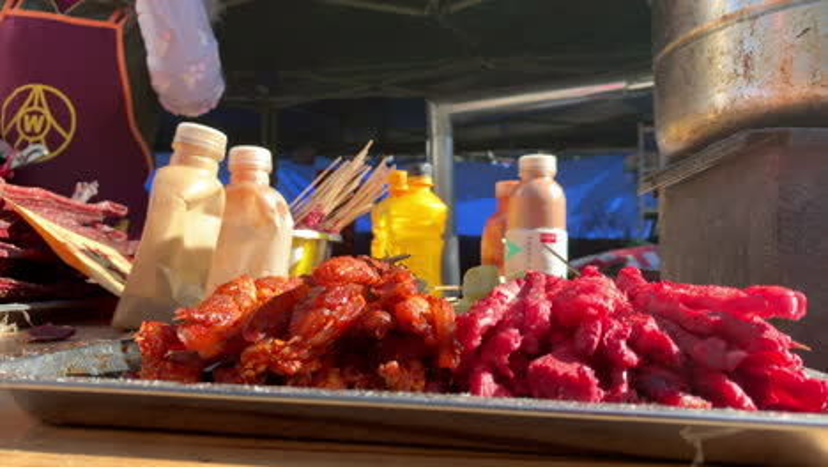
Q: The white squeeze bottle at [177, 230] less wide than 3.5 centimetres?
A: No
Q: how long the white squeeze bottle at [177, 230] is in cm?
A: I make the white squeeze bottle at [177, 230] about 18.2 centimetres.
Q: Compare the depth of the bundle of skewers and the chopped red meat pile at [310, 331]. Which is farther?
A: I think the bundle of skewers.
Q: Compute the depth of the white squeeze bottle at [177, 230] in camera coordinates. I need it in cm.
A: The white squeeze bottle at [177, 230] sits about 56.5 centimetres away.
